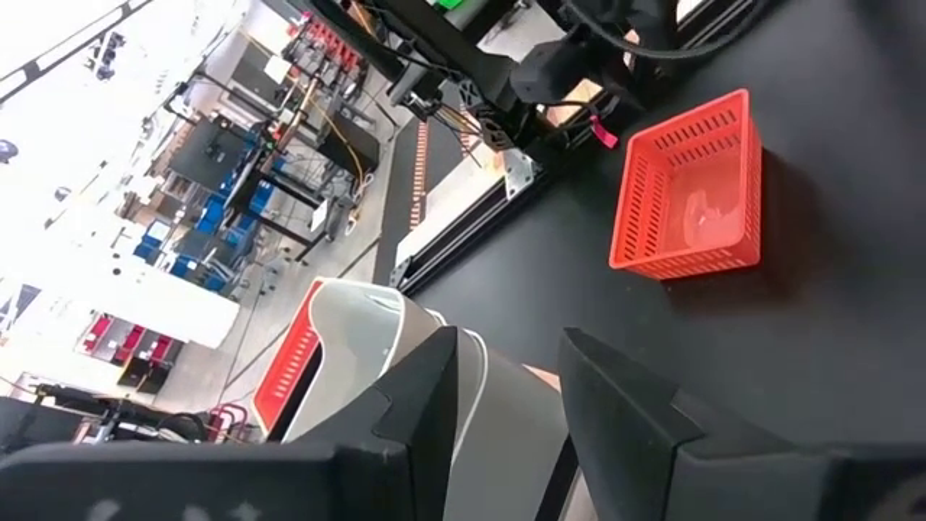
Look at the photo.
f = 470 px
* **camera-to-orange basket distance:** 43.8 centimeters
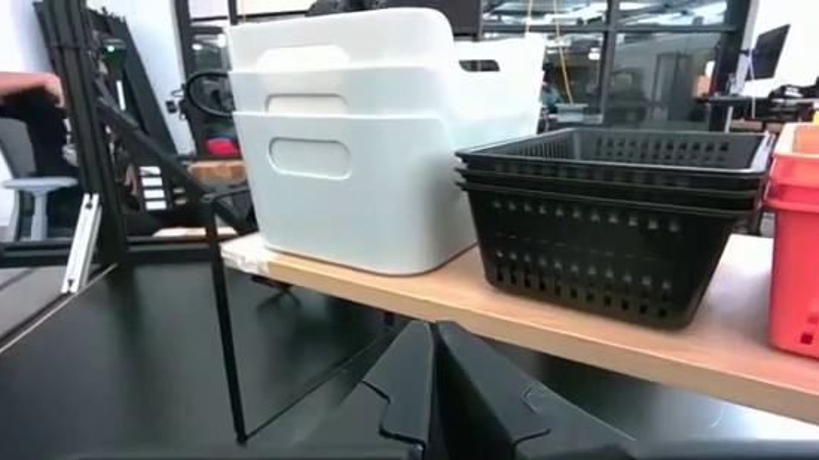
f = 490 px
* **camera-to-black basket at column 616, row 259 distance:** 19.6 centimeters
